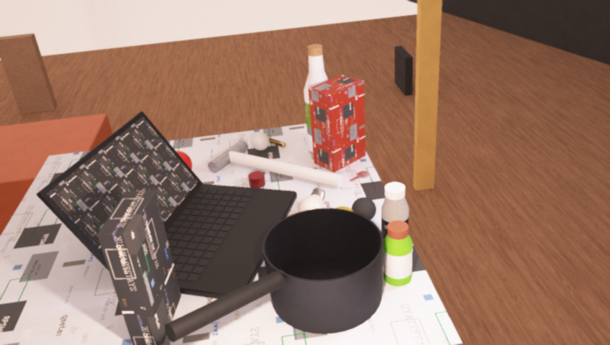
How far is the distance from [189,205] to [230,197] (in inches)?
3.07

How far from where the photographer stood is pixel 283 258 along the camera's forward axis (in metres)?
0.85

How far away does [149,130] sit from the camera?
3.470ft

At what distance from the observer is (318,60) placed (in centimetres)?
112.8

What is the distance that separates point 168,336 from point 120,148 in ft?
1.50

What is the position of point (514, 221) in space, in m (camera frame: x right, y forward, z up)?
(0.893, 2.359, -0.207)

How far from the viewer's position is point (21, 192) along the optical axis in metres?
2.06

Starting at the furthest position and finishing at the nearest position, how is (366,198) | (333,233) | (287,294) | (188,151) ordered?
1. (188,151)
2. (366,198)
3. (333,233)
4. (287,294)

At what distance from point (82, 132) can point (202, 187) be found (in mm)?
1487

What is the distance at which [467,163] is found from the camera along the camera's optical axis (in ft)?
9.24

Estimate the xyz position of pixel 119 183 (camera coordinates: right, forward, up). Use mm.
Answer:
(-316, 945, -19)

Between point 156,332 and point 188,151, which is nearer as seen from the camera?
point 156,332

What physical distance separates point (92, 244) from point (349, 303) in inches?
16.11

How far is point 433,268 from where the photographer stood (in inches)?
83.97

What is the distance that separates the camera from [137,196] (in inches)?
29.05

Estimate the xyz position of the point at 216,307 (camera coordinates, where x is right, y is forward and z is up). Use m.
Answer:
(-0.104, 0.652, -0.159)

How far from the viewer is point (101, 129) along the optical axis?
2.42 metres

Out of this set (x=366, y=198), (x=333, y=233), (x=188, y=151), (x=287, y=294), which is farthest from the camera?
(x=188, y=151)

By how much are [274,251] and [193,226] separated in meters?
0.22

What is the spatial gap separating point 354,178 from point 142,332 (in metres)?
0.52

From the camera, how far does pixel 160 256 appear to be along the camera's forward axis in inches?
29.94

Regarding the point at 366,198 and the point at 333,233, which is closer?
the point at 333,233
